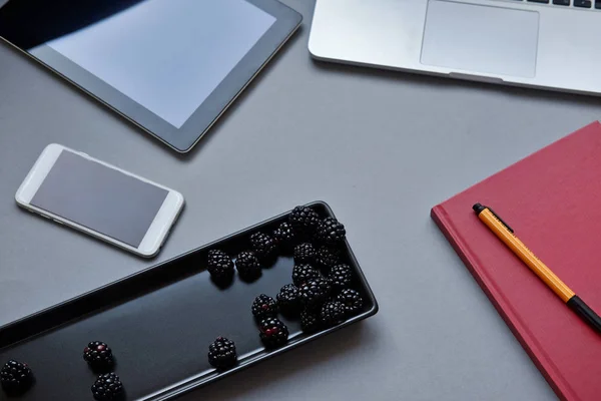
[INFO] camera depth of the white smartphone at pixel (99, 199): 914 mm.
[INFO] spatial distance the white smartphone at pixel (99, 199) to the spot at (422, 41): 322 mm.
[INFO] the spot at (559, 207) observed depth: 896 mm.
